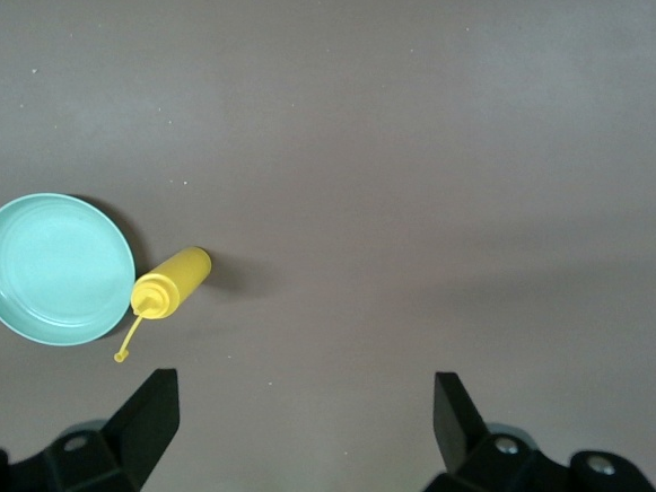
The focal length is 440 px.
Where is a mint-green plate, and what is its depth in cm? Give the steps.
Location: (54, 261)
Edges: (54, 194), (54, 344)
Size in the image = 344 − 194 = 150 px
Physical size ≈ 19.6 cm
Depth = focal length × physical size / size in the image = 440 × 19.6 / 150 = 57.5 cm
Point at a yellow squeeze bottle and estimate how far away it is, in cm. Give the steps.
Location: (162, 289)
Edges: (136, 282), (169, 315)
Size in the image = √((169 − 136)² + (315 − 282)²) = 47 px
Physical size ≈ 4.5 cm
Depth = focal length × physical size / size in the image = 440 × 4.5 / 47 = 42.1 cm
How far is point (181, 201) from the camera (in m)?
0.557
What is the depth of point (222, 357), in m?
0.592
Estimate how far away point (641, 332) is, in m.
0.590
